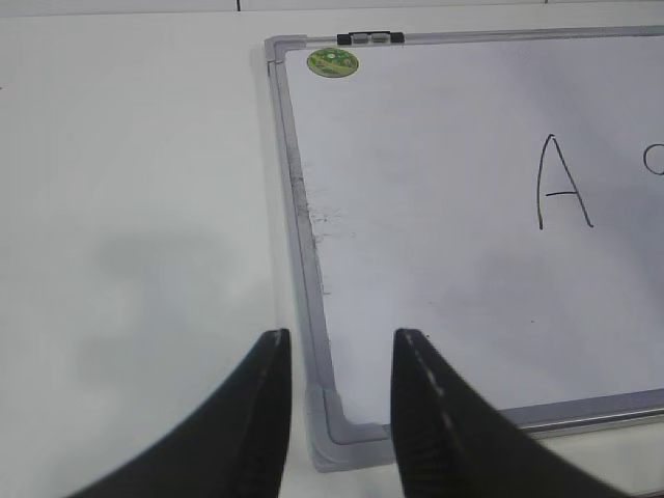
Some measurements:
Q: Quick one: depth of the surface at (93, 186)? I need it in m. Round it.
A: About 0.42 m from the camera.
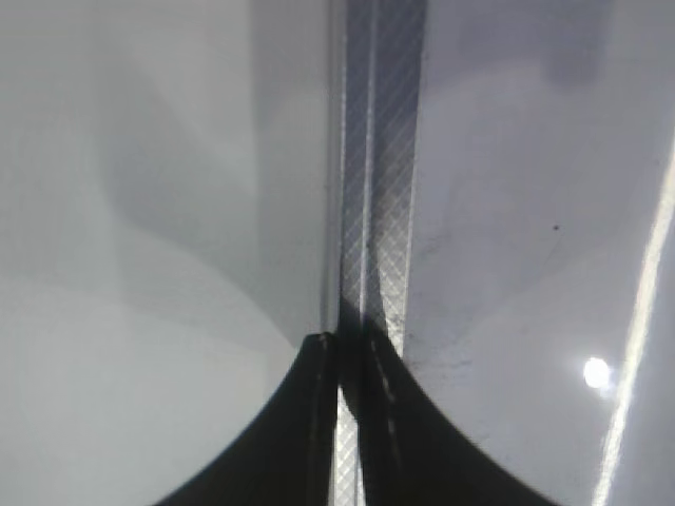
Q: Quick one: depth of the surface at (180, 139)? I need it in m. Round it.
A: About 0.11 m from the camera.
